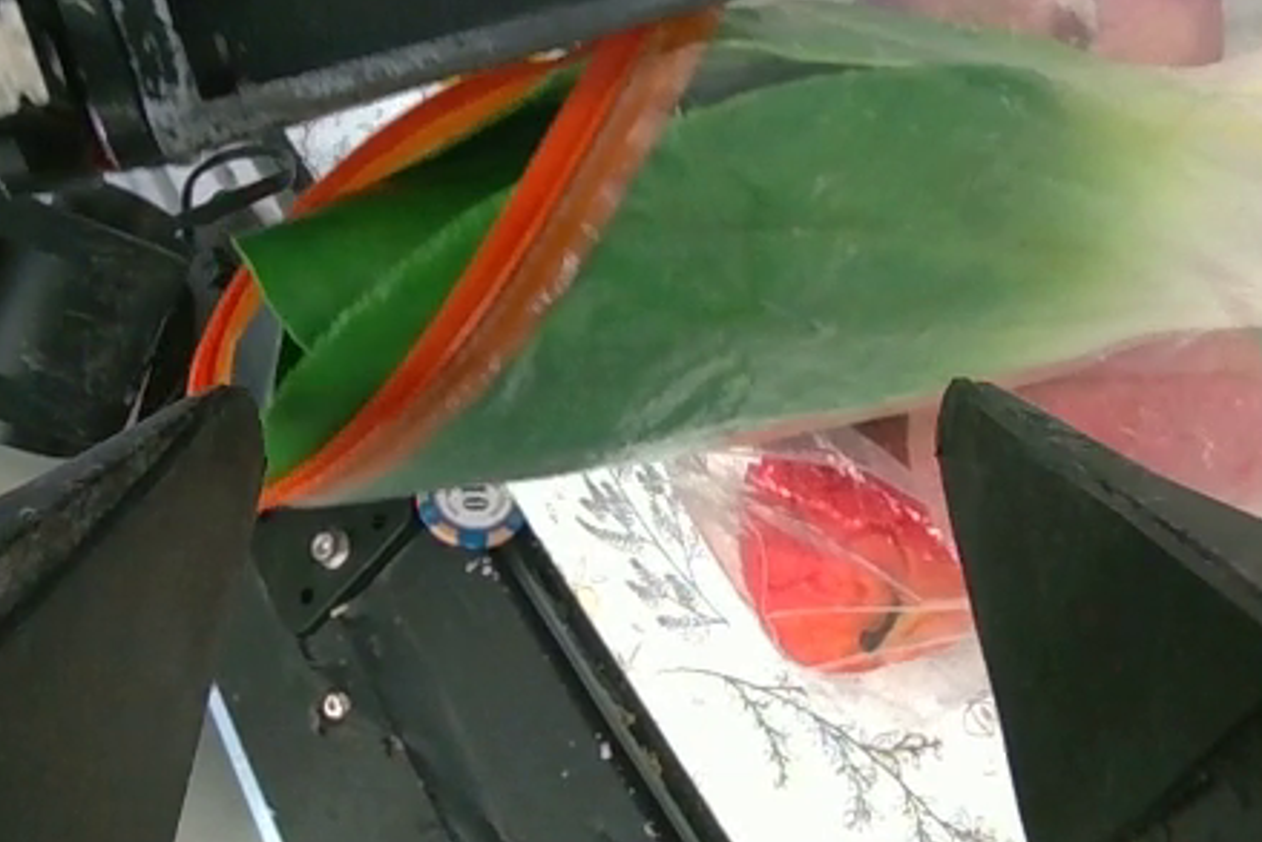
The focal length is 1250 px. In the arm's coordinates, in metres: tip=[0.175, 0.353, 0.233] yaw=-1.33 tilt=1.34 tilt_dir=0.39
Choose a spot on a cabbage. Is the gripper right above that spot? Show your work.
Cabbage: pixel (984, 205)
Where the gripper would land: (683, 454)
Gap right in the picture ≈ 0.040 m
Gap up in the picture ≈ 0.032 m
Picture right, in the arm's axes = (cos(yaw), sin(yaw)) = (cos(-1.33), sin(-1.33)) = (0.238, -0.971)
Picture up, in the arm's axes = (-sin(yaw), cos(yaw)) = (0.971, 0.238)
Move = gap right × picture right + gap up × picture up = 0.040 × (0.238, -0.971) + 0.032 × (0.971, 0.238) = (0.041, -0.031) m
Target = tip + move = (0.175, 0.353) + (0.041, -0.031) = (0.216, 0.322) m
Distance to move = √(0.041² + (-0.031)²) = 0.051 m
Lined up (within 0.02 m)? 0.051 ≥ 0.02, so no
